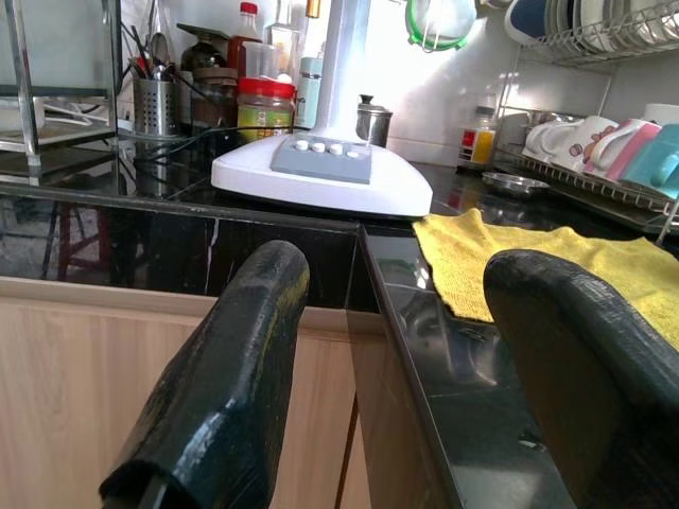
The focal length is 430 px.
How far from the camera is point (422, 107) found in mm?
952

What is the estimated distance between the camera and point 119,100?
0.806 m

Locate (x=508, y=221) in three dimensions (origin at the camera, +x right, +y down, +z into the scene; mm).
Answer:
(210, -35, 518)

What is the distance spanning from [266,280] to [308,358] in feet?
1.444

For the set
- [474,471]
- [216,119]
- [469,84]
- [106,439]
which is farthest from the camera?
[469,84]

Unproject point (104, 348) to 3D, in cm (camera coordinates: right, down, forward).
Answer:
(-27.6, 11.7, 49.8)

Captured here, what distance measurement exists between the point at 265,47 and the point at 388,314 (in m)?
0.643

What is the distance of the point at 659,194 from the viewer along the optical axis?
0.494m

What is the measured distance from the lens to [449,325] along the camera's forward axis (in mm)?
251

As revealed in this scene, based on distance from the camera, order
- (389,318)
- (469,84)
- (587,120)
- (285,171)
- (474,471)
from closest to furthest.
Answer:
(474,471)
(389,318)
(285,171)
(587,120)
(469,84)

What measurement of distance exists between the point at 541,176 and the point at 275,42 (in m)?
0.533

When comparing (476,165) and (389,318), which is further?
(476,165)

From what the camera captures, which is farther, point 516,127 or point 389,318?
point 516,127

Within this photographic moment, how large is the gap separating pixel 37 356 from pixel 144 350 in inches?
4.93

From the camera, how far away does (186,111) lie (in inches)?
32.78

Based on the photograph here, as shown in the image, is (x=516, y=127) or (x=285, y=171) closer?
(x=285, y=171)

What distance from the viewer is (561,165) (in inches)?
25.97

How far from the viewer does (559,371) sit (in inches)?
2.82

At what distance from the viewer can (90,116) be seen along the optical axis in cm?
77.3

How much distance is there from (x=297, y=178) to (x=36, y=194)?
0.279 meters

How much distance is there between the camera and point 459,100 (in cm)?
94.6

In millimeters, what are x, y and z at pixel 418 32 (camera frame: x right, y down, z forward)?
(156, -422, 814)

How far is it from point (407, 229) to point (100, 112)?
66.0cm
